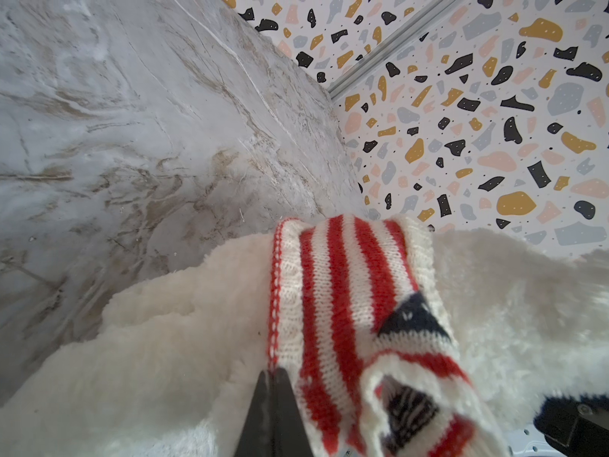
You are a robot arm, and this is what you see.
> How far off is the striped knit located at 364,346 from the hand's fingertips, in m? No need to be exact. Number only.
0.04
